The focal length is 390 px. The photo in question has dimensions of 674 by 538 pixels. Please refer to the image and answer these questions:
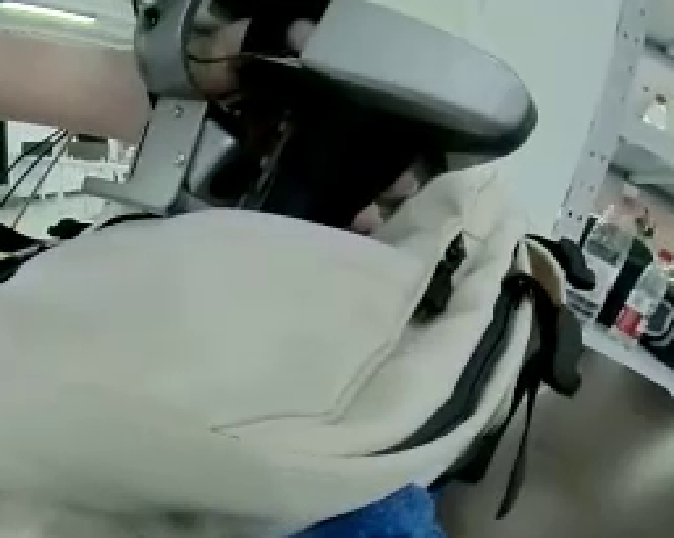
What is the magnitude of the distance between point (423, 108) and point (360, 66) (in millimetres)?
24

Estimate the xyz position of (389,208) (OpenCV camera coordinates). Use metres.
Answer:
(0.025, -0.028, 0.199)

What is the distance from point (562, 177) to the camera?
27.68 inches

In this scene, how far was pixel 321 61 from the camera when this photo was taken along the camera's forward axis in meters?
0.14

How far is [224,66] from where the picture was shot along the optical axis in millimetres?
160

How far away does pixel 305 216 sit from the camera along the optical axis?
0.18m

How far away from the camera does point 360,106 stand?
14.3 centimetres

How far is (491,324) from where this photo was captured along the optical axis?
0.560ft

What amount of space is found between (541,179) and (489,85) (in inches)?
26.11

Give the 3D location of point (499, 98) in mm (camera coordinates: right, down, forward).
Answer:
(52, -56, 132)

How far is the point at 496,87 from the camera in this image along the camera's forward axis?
13.2 cm

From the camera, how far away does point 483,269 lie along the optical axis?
190 millimetres

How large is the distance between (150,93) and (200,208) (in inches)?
2.16

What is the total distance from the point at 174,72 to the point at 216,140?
32mm

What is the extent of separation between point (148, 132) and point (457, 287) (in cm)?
14.6

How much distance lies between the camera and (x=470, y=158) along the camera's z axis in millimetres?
154

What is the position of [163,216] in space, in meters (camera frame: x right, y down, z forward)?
(-0.071, -0.025, 0.162)
